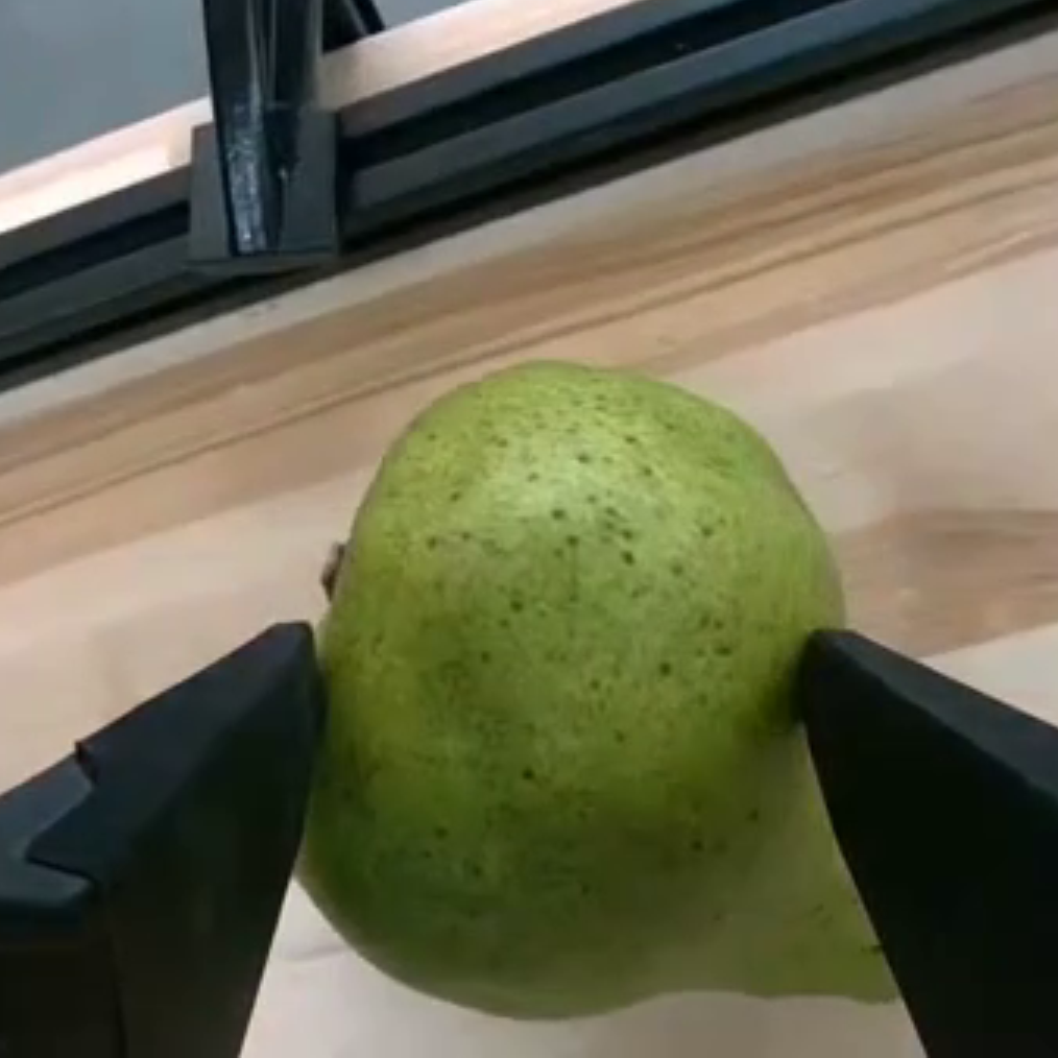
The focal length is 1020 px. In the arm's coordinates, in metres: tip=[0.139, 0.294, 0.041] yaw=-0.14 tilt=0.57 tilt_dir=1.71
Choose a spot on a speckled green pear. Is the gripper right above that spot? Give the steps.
Speckled green pear: at (571, 683)
Where the gripper would land: (582, 679)
Gap right in the picture ≈ 0.000 m
Gap up in the picture ≈ -0.001 m
Picture right, in the arm's axes = (cos(yaw), sin(yaw)) = (cos(-0.14), sin(-0.14)) = (0.990, -0.140)
Picture up, in the arm's axes = (-sin(yaw), cos(yaw)) = (0.140, 0.990)
Move = gap right × picture right + gap up × picture up = 0.000 × (0.990, -0.140) + (-0.001) × (0.140, 0.990) = (0.000, -0.001) m
Target = tip + move = (0.139, 0.294) + (0.000, -0.001) = (0.139, 0.293) m
Length of the move = √(0.000² + (-0.001)²) = 0.001 m
Lined up (within 0.02 m)? 0.001 < 0.02, so yes
